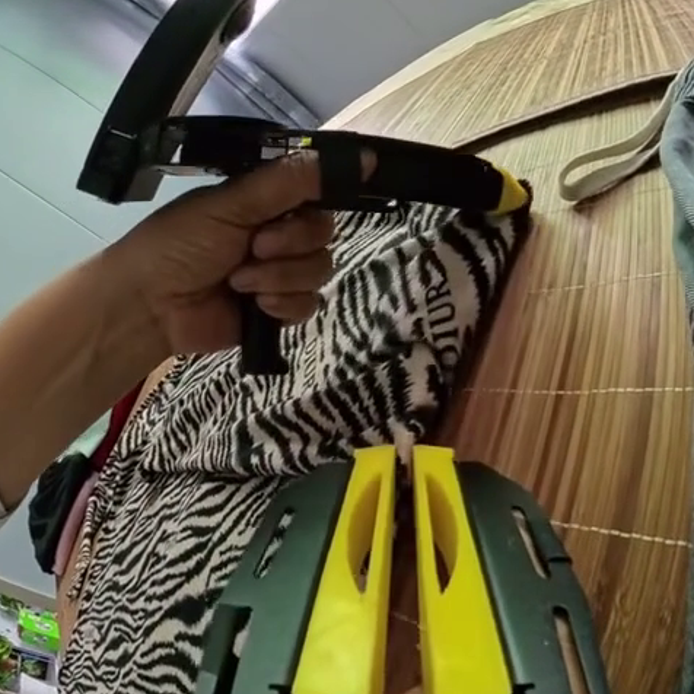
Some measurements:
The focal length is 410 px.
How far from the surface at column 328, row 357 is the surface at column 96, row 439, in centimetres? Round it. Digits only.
84
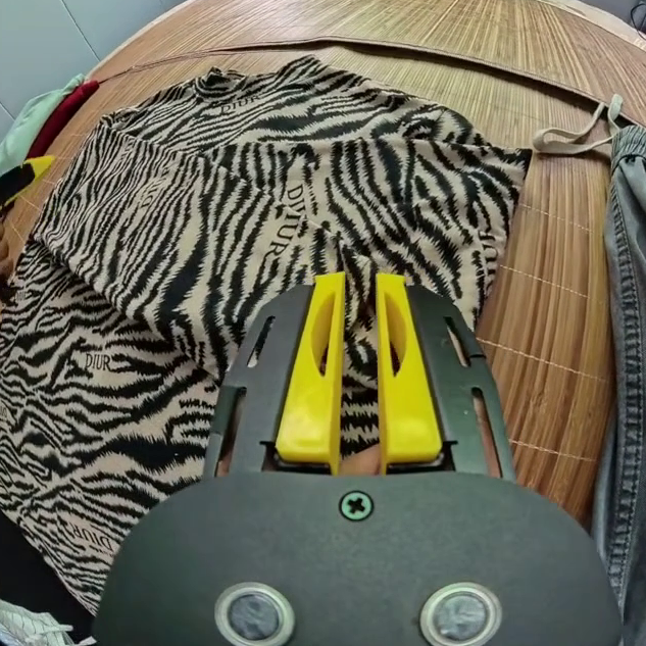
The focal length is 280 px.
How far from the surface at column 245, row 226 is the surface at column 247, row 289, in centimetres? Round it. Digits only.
5
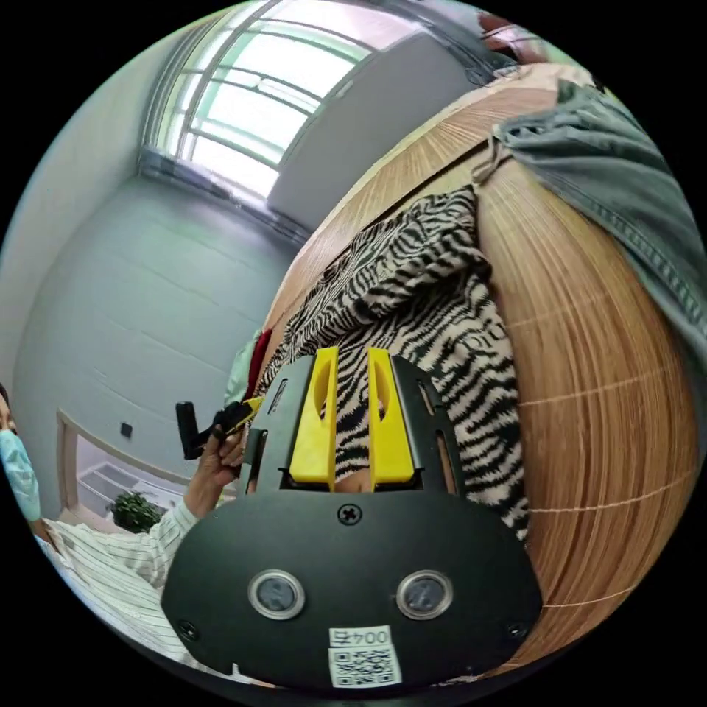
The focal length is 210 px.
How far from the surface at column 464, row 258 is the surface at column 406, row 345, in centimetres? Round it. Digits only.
10
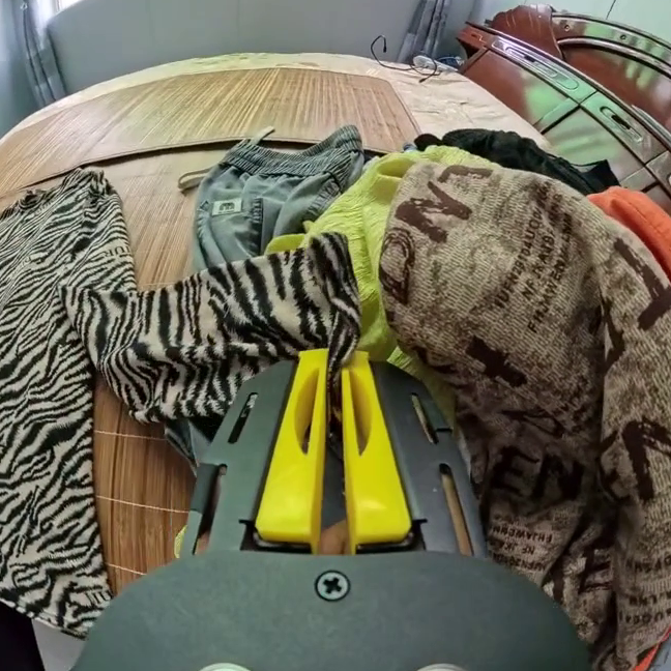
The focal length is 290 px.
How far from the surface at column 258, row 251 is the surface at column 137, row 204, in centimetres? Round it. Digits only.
30
